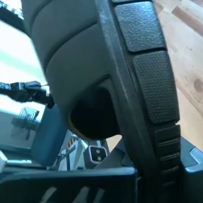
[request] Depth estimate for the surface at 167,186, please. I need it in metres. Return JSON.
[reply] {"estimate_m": 0.066}
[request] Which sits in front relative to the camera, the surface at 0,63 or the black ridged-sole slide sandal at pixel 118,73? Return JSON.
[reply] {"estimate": "black ridged-sole slide sandal at pixel 118,73"}
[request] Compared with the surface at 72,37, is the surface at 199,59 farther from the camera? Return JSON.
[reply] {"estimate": true}
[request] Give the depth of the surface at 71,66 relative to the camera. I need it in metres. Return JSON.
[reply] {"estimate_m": 0.078}
